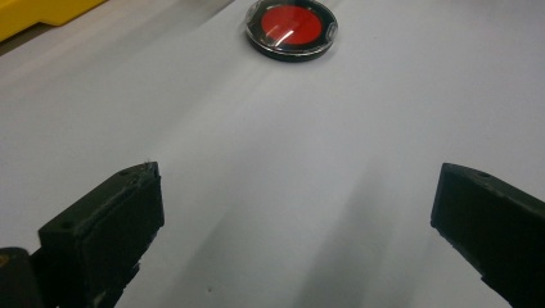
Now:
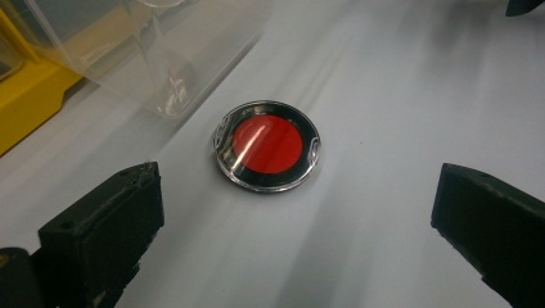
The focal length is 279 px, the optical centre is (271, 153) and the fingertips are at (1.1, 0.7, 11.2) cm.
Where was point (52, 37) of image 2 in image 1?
out of view
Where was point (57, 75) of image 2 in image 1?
out of view
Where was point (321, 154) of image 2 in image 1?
[338, 37]
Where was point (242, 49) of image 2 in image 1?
out of view
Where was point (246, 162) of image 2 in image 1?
[272, 36]
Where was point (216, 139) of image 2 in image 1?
[247, 19]
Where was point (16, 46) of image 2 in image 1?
out of view
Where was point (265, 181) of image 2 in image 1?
[287, 48]
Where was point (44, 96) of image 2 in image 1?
out of view
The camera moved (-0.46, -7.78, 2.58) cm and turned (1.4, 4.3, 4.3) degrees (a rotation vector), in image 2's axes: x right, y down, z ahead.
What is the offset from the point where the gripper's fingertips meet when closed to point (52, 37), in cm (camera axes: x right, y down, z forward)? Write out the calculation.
In image 1: out of view, so can't triangulate
Estimated depth ≈ 13.6 cm
Right of the camera = (x − centre x) × depth / focal length = (52 − 271) × 13.6 / 279 = -10.7 cm
Down from the camera = (y − centre y) × depth / focal length = (37 − 153) × 13.6 / 279 = -5.7 cm
From the fingertips = (right, down, depth) − fingertips = (-10.7, -5.7, 13.6) − (1.1, 0.7, 11.2) = (-11.8, -6.4, 2.4) cm
Between the fingers? no
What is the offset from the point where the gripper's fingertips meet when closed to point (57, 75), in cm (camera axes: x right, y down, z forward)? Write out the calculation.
In image 1: out of view, so can't triangulate
Estimated depth ≈ 16.1 cm
Right of the camera ≈ -12.5 cm
Down from the camera ≈ -4.6 cm
From the fingertips = (right, down, depth) − fingertips = (-12.5, -4.6, 16.1) − (1.1, 0.7, 11.2) = (-13.6, -5.3, 4.9) cm
Between the fingers? no
